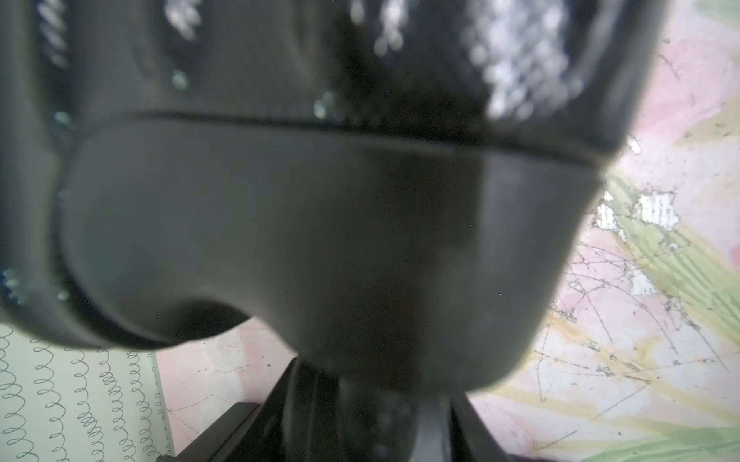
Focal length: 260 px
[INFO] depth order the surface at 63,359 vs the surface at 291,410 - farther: The surface at 63,359.
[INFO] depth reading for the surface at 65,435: 32 centimetres.
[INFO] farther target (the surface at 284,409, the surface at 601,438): The surface at 601,438.
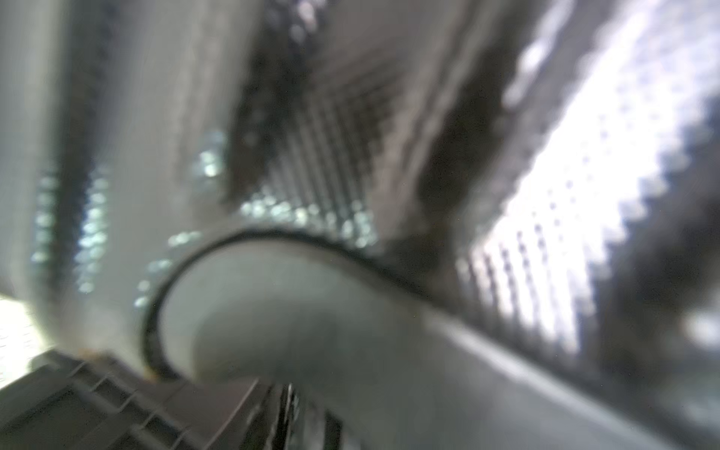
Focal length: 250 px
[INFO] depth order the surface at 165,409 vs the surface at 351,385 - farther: The surface at 165,409.
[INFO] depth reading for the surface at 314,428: 6 centimetres.
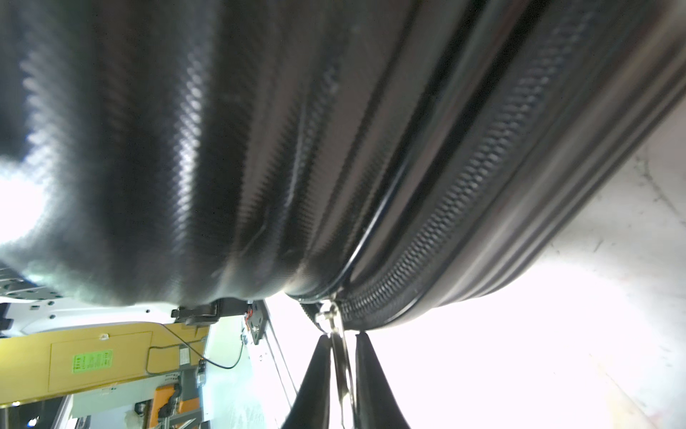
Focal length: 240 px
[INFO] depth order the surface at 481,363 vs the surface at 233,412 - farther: The surface at 233,412.
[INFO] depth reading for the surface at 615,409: 11 centimetres.
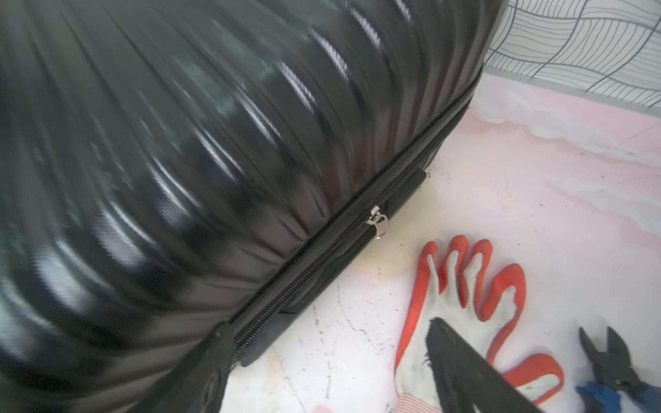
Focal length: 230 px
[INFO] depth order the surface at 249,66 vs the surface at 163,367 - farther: The surface at 163,367.
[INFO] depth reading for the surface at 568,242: 24 centimetres.
